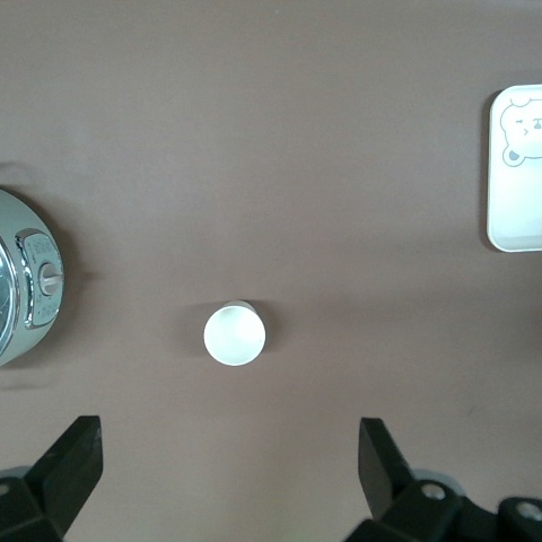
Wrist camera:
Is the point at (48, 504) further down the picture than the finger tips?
Yes.

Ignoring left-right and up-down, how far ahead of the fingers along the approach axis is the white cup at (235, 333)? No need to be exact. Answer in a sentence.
I'd say 381 mm.

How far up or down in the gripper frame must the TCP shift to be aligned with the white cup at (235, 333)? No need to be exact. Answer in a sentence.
It's 43 mm down.

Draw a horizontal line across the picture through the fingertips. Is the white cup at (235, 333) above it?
Yes.

